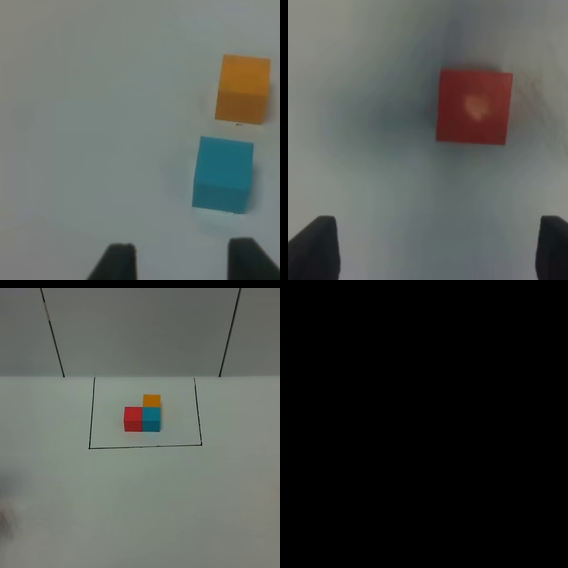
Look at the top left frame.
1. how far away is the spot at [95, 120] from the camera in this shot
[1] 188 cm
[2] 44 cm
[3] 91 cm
2
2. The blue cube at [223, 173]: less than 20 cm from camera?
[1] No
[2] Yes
1
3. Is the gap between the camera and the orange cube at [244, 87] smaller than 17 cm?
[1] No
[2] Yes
1
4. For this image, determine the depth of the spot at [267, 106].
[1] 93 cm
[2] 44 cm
2
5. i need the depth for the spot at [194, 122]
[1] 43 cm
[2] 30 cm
1
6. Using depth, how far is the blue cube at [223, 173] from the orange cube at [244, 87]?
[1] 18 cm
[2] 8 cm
2
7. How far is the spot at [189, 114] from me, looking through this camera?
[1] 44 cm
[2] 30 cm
1
